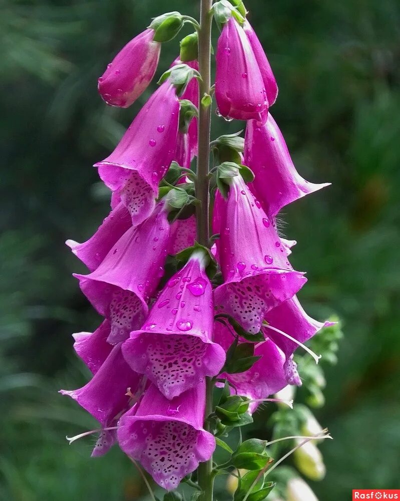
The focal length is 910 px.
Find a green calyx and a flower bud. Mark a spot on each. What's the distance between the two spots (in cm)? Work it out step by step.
Green calyx: pixel (179, 76), depth ≈ 28.8 cm
Flower bud: pixel (130, 71), depth ≈ 29.5 cm
Offset in the image plane ≈ 1.6 cm
Depth offset = 29.5 - 28.8 = 0.7 cm
Straight-line distance = √(offset in the image plane² + depth offset²) = √(1.6² + 0.7²) = 1.7 cm
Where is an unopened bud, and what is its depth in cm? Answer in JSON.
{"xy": [309, 461], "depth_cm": 40.0}
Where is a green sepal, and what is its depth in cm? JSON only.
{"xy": [190, 251], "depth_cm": 28.6}
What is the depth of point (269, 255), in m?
0.282
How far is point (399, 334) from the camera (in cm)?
54.6
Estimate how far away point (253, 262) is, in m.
0.277
